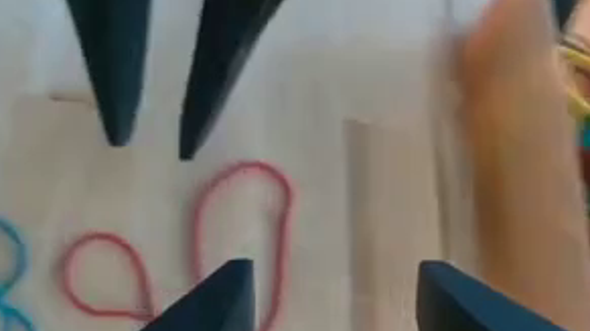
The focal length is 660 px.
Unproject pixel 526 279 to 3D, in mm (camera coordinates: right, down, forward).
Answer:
(89, 44, 254)

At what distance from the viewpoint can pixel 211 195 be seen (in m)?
0.253

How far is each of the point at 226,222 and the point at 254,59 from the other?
0.074 meters

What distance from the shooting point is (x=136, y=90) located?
0.204 m

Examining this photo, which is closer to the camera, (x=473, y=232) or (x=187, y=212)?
(x=187, y=212)

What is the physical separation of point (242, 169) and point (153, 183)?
1.41 inches

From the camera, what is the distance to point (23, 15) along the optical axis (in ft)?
0.826

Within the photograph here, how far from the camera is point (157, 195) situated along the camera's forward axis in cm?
24.5

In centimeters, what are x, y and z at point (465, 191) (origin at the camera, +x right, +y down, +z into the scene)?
(7.6, 1.2, 29.7)

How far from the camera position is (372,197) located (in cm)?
27.8

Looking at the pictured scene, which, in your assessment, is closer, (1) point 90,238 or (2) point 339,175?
(1) point 90,238

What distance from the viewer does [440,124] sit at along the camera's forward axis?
305 millimetres

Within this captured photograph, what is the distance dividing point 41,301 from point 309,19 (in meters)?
0.165

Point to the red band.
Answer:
(197, 228)

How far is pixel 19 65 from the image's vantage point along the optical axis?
0.244 m

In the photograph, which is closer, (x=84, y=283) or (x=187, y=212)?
(x=84, y=283)

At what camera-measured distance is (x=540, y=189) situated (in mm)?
251

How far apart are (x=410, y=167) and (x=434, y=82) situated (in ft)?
0.159
